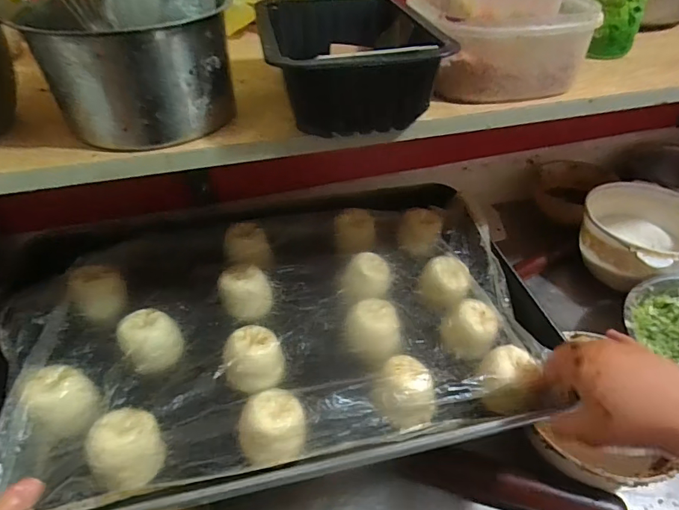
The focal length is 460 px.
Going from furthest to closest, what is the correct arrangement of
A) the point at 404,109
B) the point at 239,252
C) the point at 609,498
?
the point at 239,252 → the point at 609,498 → the point at 404,109

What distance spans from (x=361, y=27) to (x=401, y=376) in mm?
347

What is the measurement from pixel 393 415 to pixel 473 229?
28.7cm

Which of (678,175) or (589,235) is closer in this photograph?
(589,235)

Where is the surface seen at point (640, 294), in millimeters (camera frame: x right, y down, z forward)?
(415, 55, 607)

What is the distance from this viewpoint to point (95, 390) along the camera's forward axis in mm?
478

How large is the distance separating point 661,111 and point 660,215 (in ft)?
0.981

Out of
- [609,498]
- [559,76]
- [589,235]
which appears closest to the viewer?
[559,76]

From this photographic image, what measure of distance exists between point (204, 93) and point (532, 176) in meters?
0.708

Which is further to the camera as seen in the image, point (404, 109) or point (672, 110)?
point (672, 110)

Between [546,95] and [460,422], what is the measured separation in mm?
308

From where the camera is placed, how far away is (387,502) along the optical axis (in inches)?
18.92

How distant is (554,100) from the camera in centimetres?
40.3

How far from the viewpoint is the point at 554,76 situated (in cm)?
39.4

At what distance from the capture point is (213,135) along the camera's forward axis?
0.365 m

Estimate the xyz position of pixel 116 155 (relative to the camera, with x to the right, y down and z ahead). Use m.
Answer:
(-0.167, -0.075, 0.352)

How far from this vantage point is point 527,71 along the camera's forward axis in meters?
0.390

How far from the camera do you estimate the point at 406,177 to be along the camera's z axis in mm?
863

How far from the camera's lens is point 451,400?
1.394ft

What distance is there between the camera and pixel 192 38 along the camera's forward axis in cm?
32.5

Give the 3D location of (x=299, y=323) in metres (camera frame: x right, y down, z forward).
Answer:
(-0.042, 0.072, 0.485)

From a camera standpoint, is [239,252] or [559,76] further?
[239,252]

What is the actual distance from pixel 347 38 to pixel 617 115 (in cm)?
70.0
